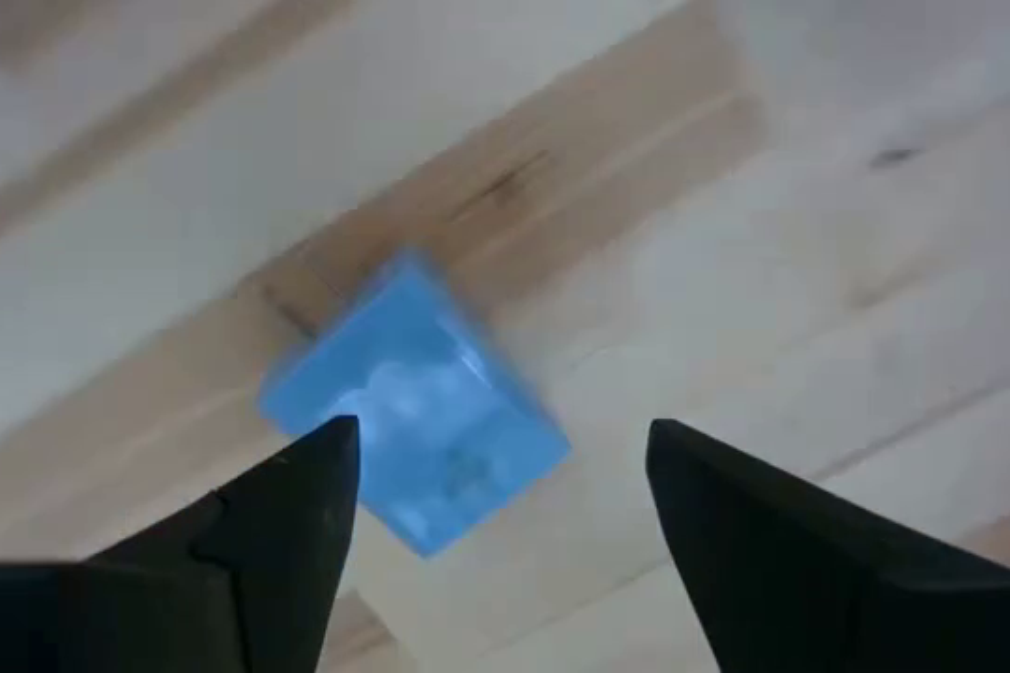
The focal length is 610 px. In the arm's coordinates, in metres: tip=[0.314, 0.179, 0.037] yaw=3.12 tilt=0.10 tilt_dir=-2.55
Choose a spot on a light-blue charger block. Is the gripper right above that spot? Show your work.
Light-blue charger block: pixel (461, 438)
Where the gripper would land: (488, 398)
Offset right in the picture ≈ -0.007 m
Offset up in the picture ≈ -0.009 m
Picture right, in the arm's axes = (cos(yaw), sin(yaw)) = (cos(3.12), sin(3.12)) = (-1.000, 0.022)
Picture up, in the arm's axes = (-sin(yaw), cos(yaw)) = (-0.022, -1.000)
Move = offset right × picture right + offset up × picture up = -0.007 × (-1.000, 0.022) + (-0.009) × (-0.022, -1.000) = (0.007, 0.009) m
New position = tip + move = (0.314, 0.179) + (0.007, 0.009) = (0.321, 0.188) m
Length of the move = √(0.007² + 0.009²) = 0.011 m
Lined up (within 0.02 m)? 0.011 < 0.02, so yes
